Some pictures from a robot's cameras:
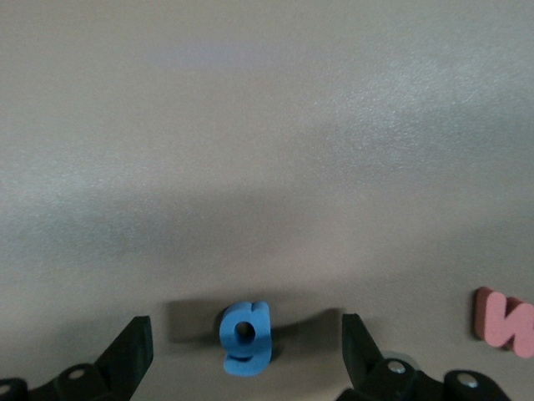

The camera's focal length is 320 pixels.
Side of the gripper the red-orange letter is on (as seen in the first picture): right
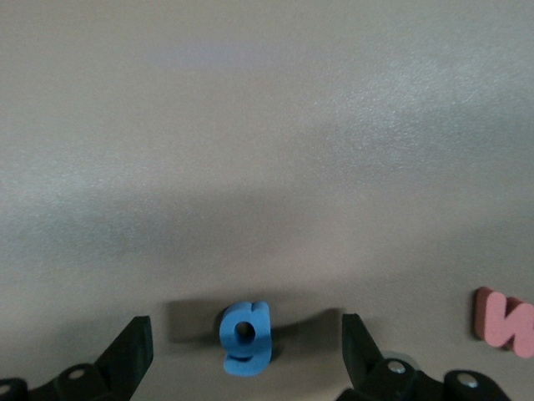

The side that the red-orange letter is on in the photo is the right.
